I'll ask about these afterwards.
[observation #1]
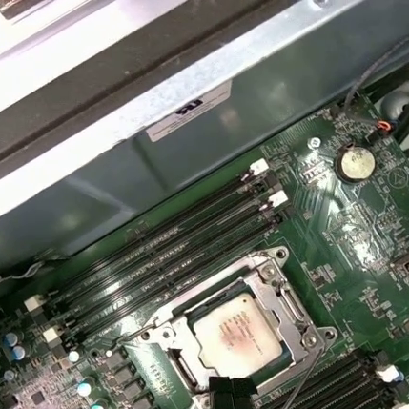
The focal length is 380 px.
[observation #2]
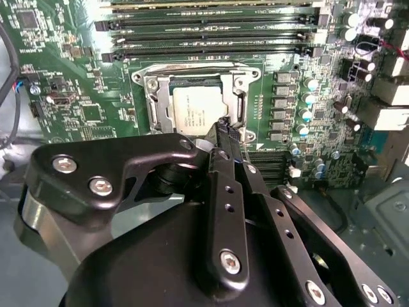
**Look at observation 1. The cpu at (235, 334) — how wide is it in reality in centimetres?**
4.3

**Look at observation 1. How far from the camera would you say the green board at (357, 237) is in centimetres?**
22.6

